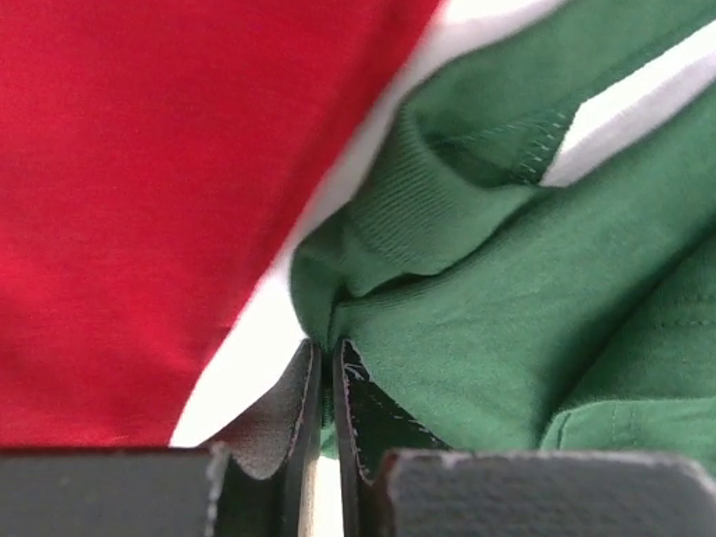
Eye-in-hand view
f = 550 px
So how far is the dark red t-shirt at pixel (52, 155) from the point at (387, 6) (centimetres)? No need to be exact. approximately 7 cm
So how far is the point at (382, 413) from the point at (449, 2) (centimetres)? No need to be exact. approximately 8 cm
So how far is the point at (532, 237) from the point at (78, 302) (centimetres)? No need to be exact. approximately 10 cm
